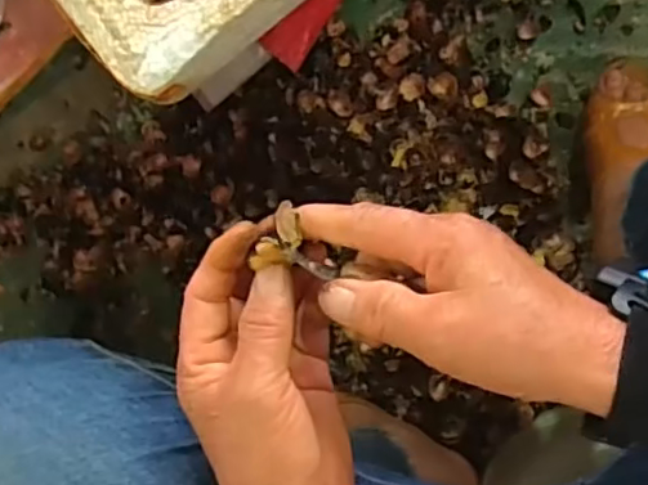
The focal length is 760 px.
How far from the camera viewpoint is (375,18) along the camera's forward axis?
2.523 feet

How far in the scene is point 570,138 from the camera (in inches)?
28.62

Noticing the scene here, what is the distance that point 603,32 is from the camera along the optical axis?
729 mm

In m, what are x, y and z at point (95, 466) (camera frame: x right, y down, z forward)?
(-0.110, 0.110, 0.369)

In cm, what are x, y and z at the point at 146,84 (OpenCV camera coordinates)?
(-8.4, -7.5, 37.3)

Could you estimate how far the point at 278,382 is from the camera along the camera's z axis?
0.325 m

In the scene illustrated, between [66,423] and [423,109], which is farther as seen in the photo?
[423,109]

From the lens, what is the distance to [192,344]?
347mm

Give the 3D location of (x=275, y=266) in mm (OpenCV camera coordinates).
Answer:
(-21, 12, 338)

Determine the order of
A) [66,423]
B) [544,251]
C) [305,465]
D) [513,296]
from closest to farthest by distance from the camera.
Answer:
1. [513,296]
2. [305,465]
3. [66,423]
4. [544,251]

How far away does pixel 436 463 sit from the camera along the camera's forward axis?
67.4 centimetres

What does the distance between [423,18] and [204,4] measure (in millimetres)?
438

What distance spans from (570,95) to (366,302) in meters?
0.506

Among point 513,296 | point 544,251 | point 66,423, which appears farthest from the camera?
point 544,251

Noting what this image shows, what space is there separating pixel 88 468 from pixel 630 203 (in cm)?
44.3

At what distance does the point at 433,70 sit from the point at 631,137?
0.641 ft

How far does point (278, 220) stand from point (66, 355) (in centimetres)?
16.1

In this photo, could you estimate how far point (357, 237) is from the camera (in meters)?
0.322

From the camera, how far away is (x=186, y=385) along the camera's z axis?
13.45 inches

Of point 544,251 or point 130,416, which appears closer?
point 130,416

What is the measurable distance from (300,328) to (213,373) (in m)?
0.054

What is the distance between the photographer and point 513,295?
0.285 m
